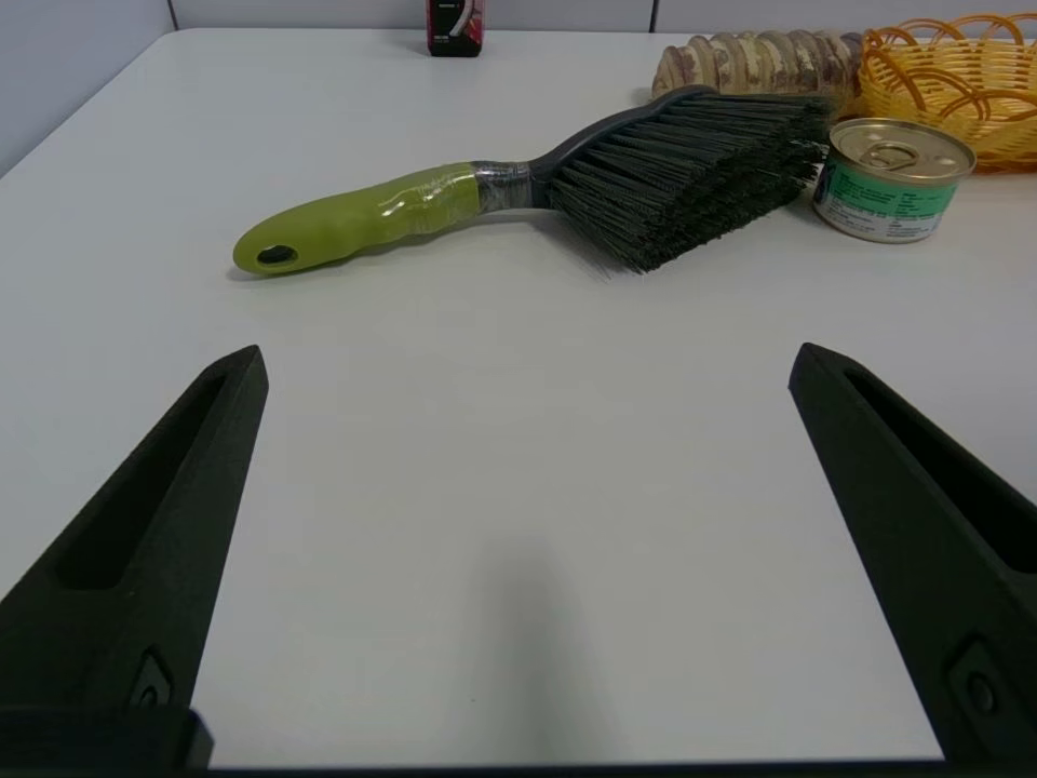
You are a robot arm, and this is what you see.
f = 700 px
Scanning the photo from its left edge to its right, does the centre come before or after the orange wicker basket at [1034, 101]? Before.
Which half of the frame is the better place to drop a tool that must not touch the part of the orange wicker basket at [1034, 101], left or right? Left.
